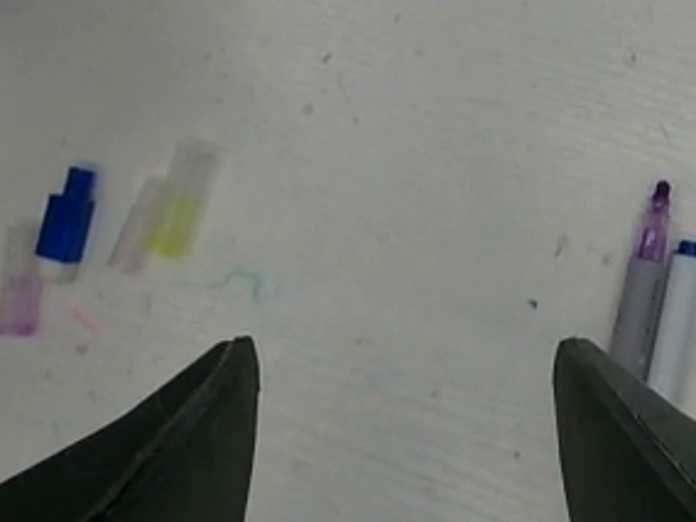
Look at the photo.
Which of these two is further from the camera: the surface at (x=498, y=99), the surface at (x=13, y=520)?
the surface at (x=498, y=99)
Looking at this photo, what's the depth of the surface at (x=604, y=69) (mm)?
304mm
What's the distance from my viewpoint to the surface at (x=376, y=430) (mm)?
323mm
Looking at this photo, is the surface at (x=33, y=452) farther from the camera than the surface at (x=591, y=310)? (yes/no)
yes
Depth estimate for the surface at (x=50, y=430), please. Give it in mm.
351mm
